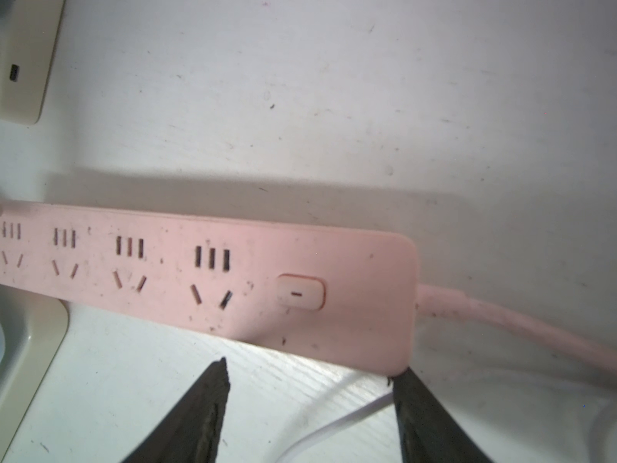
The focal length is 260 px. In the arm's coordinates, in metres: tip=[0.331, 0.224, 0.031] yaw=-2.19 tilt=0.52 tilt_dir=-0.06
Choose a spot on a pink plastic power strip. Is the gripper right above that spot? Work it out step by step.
Pink plastic power strip: pixel (310, 291)
Spot straight below the gripper: (321, 347)
Gap right in the picture ≈ 0.003 m
Gap up in the picture ≈ 0.030 m
Picture right, in the arm's axes = (cos(yaw), sin(yaw)) = (cos(-2.19), sin(-2.19)) = (-0.580, -0.814)
Picture up, in the arm's axes = (-sin(yaw), cos(yaw)) = (0.814, -0.580)
Move = gap right × picture right + gap up × picture up = 0.003 × (-0.580, -0.814) + 0.030 × (0.814, -0.580) = (0.023, -0.020) m
New position = tip + move = (0.331, 0.224) + (0.023, -0.020) = (0.354, 0.204) m
Distance to move = √(0.023² + (-0.020)²) = 0.030 m
Lined up (within 0.02 m)? 0.030 ≥ 0.02, so no
